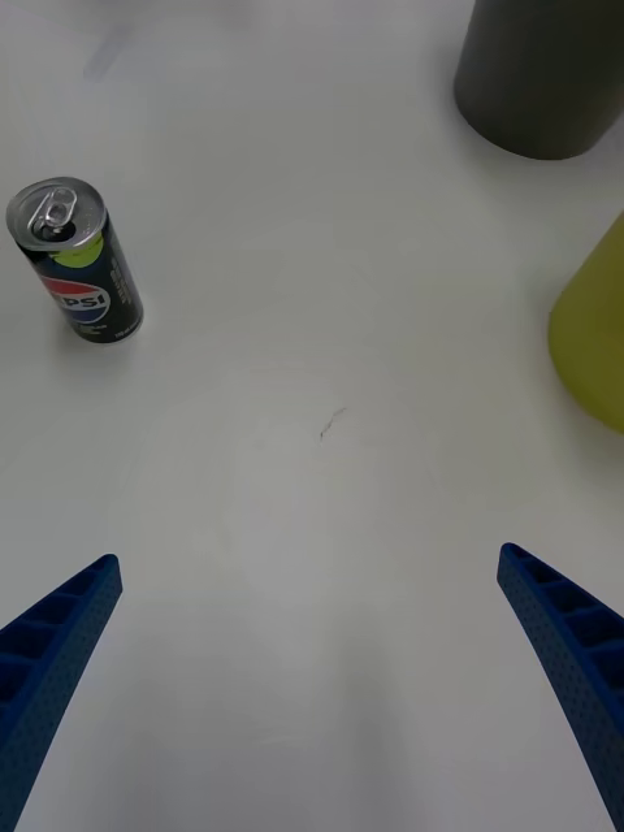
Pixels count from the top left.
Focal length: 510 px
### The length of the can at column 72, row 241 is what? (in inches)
Best guess, 4 in.

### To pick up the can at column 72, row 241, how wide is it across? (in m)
Something like 0.05 m.

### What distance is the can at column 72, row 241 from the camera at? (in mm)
Looks like 270 mm.

